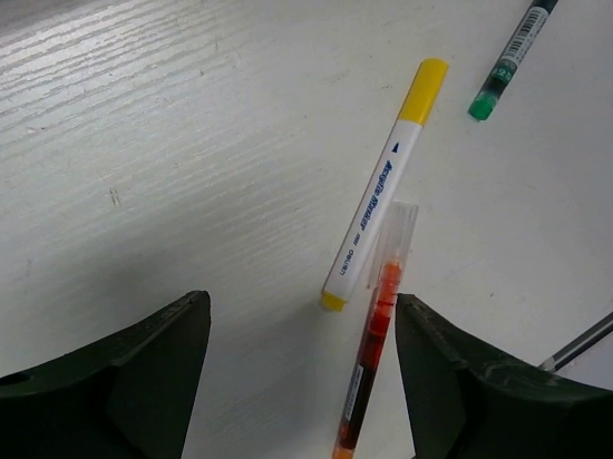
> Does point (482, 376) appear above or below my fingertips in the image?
below
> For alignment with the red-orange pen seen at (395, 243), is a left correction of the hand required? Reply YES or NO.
NO
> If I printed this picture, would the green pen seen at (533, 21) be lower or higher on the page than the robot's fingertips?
higher
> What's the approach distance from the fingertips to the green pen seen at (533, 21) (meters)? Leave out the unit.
0.139
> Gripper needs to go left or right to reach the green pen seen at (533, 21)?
right
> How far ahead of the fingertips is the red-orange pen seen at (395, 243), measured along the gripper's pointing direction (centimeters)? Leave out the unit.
5.8
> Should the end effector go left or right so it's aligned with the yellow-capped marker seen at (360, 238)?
right
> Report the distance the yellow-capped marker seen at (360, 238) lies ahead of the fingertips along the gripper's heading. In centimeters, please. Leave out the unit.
5.4
